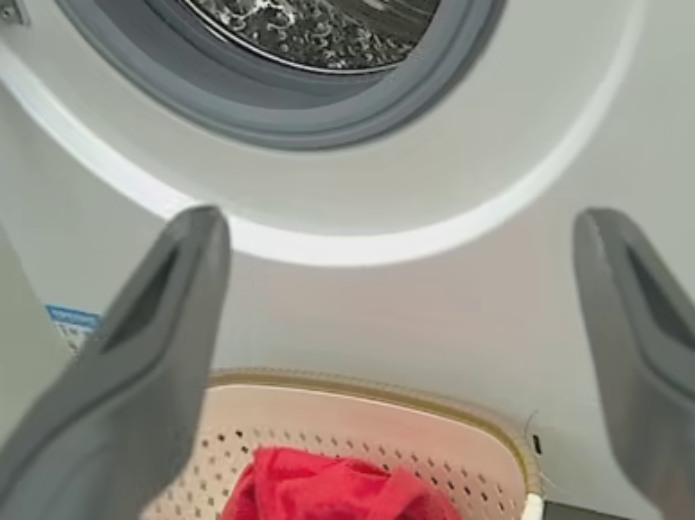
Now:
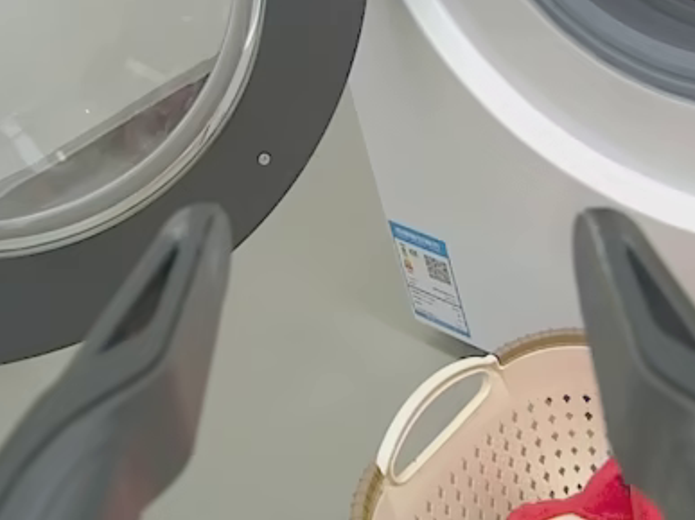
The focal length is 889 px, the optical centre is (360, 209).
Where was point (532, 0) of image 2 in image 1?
[124, 76]
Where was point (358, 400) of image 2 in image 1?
hidden
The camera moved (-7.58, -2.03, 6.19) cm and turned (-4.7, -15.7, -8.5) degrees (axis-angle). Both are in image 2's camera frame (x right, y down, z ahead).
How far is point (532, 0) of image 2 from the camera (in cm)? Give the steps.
In image 1: (124, 76)
Lens distortion: small
Corrected for the turn = (124, 76) rotated by (4.7, 15.7, 8.5) degrees = (398, -10)
Disparity in x = 398 − 532 = -134 px
Pixels from centre = 398 − 360 = 38 px
Depth = (focal length × move right − pixels from centre × move ahead) ÷ disparity = (889 × (-7.58) − 38 × 6.19) ÷ (-134) = (-6738.62 − 235.22) ÷ (-134) = -6973.84 ÷ (-134) = 52.0 cm
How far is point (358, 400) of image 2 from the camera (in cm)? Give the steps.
In image 1: hidden, so can't triangulate
Depth ≈ 77.3 cm
